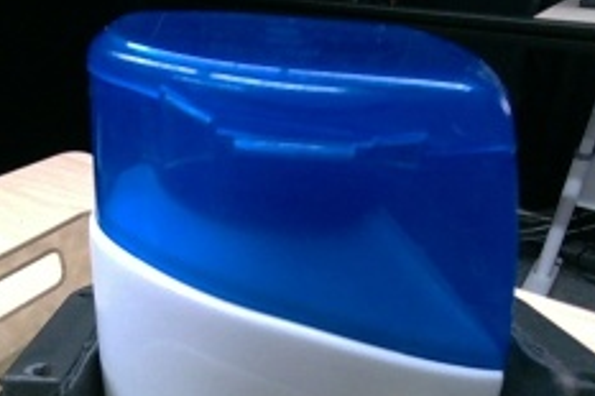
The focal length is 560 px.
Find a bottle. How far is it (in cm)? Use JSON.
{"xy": [305, 231], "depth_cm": 6.0}
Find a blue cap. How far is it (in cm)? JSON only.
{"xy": [305, 146], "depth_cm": 5.6}
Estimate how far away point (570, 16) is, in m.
0.928
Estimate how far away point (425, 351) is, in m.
0.068
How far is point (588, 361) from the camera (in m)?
0.071
